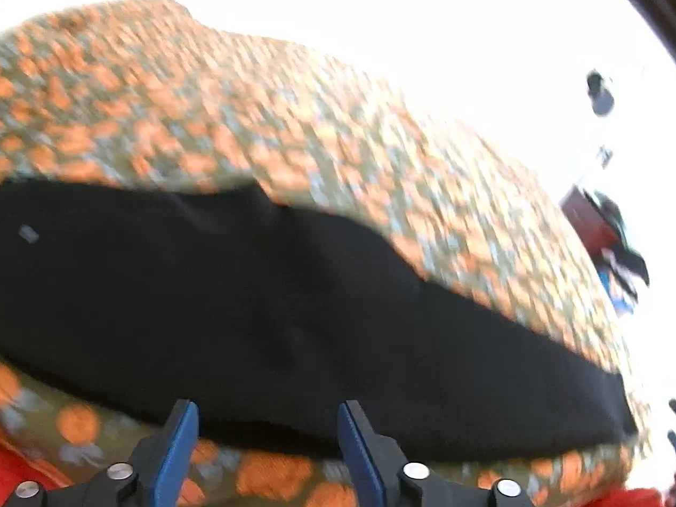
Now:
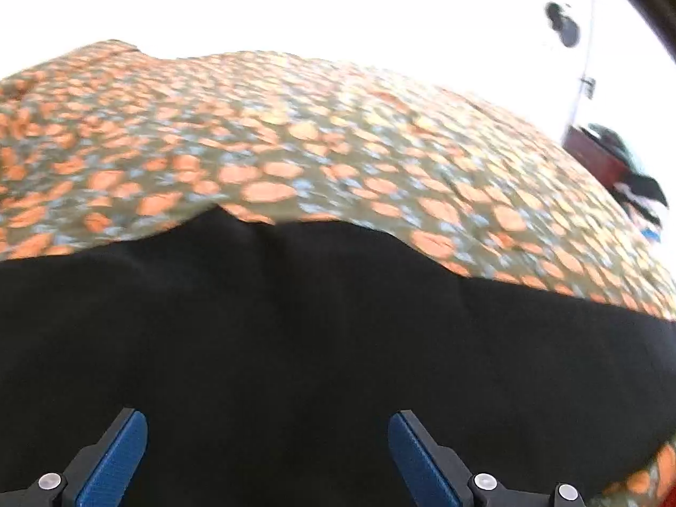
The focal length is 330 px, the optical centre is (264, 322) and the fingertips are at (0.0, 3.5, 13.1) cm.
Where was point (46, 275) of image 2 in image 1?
[105, 200]
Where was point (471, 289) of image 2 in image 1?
[426, 290]
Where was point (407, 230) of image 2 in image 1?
[390, 234]
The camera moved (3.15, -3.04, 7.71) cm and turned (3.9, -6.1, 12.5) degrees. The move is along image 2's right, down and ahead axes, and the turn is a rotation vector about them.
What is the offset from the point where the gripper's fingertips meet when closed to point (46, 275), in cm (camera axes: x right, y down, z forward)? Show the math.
Same point in image 1: (105, 200)
Lens distortion: too large to triangulate
Depth by eye ≈ 21.7 cm
Right of the camera ≈ -17.2 cm
Down from the camera ≈ -3.7 cm
Offset = (right, down, depth) − fingertips = (-17.2, -3.7, 21.7) − (0.0, 3.5, 13.1) = (-17.2, -7.2, 8.6) cm
Between the fingers? no
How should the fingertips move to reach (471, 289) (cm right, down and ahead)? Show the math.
Same point in image 1: (426, 290)
Lens distortion: too large to triangulate
Depth by eye ≈ 21.5 cm
Right of the camera ≈ 15.8 cm
Down from the camera ≈ -2.5 cm
Offset = (right, down, depth) − fingertips = (15.8, -2.5, 21.5) − (0.0, 3.5, 13.1) = (15.8, -6.0, 8.4) cm
Between the fingers? no
